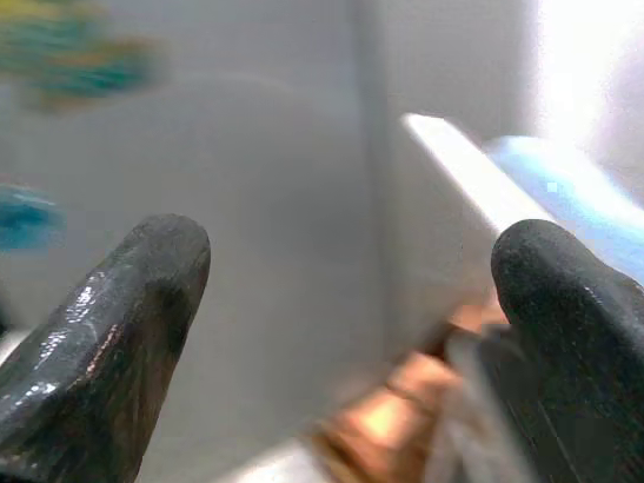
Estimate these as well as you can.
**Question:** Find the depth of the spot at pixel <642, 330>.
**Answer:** Approximately 2.5 in

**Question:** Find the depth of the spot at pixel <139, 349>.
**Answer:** Approximately 2.6 in

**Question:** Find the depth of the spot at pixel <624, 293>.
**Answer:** Approximately 2.8 in

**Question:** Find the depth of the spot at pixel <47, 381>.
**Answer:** Approximately 2.2 in

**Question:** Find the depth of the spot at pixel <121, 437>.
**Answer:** Approximately 2.6 in

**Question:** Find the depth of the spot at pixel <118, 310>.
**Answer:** Approximately 2.5 in

